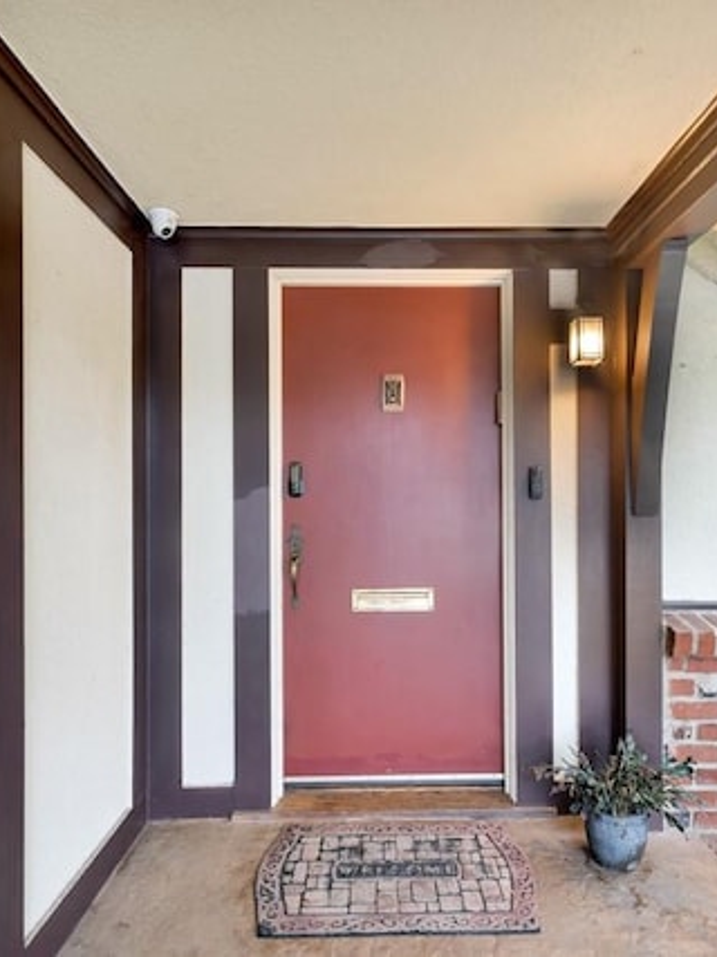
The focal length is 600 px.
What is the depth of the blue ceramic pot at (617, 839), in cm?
186.0
